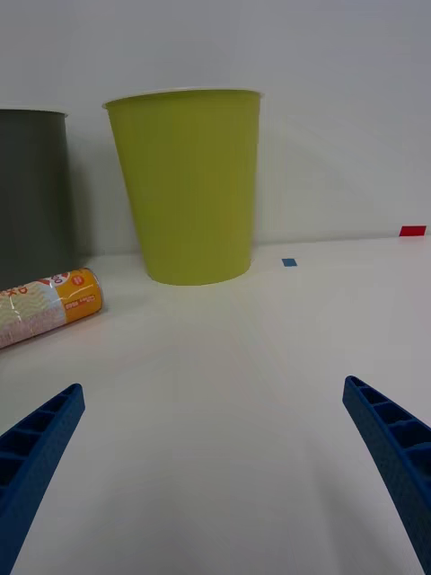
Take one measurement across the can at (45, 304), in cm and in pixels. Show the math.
Physical size ~ 5.3 cm
Edge pixels: (36, 280), (54, 328)
Size in the image = sqrt((54 - 36)**2 + (328 - 280)**2) = 51 px
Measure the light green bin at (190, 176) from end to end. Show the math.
Physical size ~ 22.8 cm
Edge pixels: (182, 91), (182, 284)
Size in the image = 284 - 91 = 193 px
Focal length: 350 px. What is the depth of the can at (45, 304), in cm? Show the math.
Distance = focal length * physical size / size in the image = 350 * 5.3 / 51 = 36.4 cm
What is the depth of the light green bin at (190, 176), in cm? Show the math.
Distance = focal length * physical size / size in the image = 350 * 22.8 / 193 = 41.3 cm
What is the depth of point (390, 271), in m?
0.472
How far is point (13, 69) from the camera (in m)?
0.520
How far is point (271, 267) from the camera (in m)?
0.522
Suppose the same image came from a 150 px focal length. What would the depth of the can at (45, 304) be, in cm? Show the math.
Distance = focal length * physical size / size in the image = 150 * 5.3 / 51 = 15.6 cm
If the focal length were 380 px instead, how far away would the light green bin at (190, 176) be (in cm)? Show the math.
Distance = focal length * physical size / size in the image = 380 * 22.8 / 193 = 44.9 cm
